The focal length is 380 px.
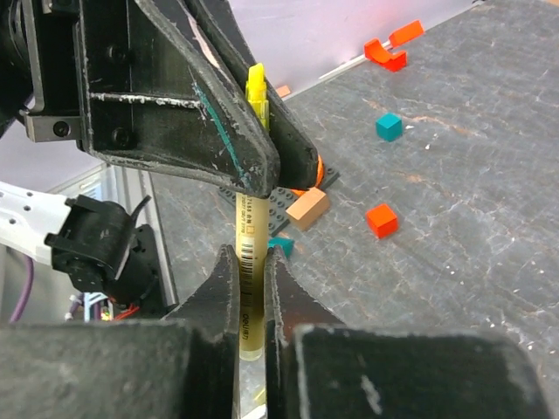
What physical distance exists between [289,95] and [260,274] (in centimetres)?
58.9

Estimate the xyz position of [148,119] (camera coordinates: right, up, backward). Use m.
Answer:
(-0.049, 0.034, -0.138)

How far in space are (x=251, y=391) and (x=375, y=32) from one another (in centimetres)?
75.4

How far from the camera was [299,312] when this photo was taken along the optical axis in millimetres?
84

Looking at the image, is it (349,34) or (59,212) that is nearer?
(59,212)

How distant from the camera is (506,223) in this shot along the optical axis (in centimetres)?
41.3

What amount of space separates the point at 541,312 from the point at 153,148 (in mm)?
373

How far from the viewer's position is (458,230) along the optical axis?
0.422 meters

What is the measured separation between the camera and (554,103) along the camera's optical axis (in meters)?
0.494

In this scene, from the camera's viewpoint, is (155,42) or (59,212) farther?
(59,212)

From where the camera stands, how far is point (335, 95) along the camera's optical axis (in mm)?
625

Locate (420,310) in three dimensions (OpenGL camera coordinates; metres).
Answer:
(0.139, -0.100, -0.381)

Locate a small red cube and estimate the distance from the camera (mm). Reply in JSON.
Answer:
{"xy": [382, 219], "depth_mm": 428}

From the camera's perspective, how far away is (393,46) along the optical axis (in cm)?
66.9

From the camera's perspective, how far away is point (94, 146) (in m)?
0.140

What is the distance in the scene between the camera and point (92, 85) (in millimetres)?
132

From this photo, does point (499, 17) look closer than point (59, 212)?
No

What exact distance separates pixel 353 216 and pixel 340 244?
0.044 meters
